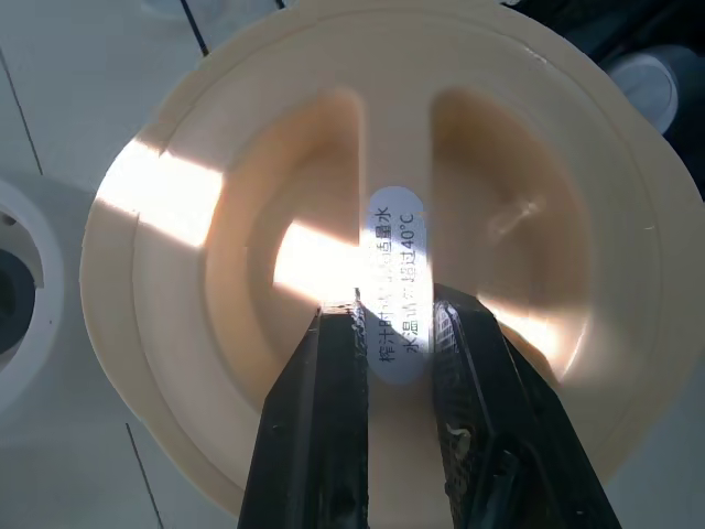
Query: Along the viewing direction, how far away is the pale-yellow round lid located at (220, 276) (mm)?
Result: Roughly 106 mm from the viewpoint.
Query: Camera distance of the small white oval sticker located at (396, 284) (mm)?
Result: 91 mm or so.
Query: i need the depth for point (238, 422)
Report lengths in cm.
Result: Point (238, 422) sits about 9.6 cm away.
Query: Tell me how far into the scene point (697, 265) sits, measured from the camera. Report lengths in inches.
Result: I'd say 3.8 in.
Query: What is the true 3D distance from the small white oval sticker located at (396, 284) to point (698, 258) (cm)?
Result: About 7.1 cm.
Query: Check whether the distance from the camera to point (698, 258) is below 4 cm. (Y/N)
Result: N.
